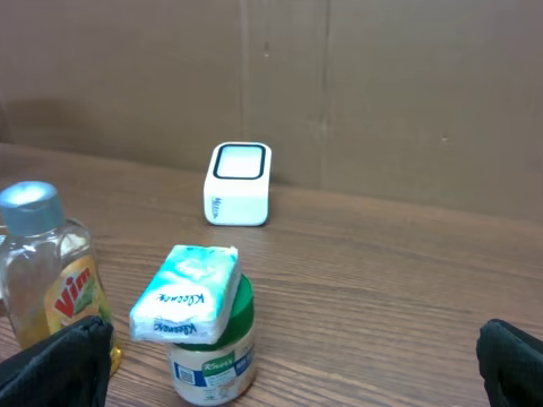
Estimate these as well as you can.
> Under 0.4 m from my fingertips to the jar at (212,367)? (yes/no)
yes
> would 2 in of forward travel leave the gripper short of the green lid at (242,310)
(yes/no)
yes
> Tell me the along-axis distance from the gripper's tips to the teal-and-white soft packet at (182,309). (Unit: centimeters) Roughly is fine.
9 cm more.
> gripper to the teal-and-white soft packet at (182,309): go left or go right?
My answer: left.
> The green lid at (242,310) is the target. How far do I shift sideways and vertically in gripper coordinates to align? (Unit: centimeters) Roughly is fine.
Move 4 cm left and 10 cm down.
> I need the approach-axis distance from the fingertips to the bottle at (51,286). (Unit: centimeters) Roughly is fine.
Close to 12 cm.
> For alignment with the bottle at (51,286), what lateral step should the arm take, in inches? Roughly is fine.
Probably 6 in left.
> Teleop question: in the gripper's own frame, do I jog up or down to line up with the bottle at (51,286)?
You'd move down.
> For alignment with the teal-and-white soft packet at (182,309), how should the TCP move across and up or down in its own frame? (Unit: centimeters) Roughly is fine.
Move 7 cm left and 7 cm down.
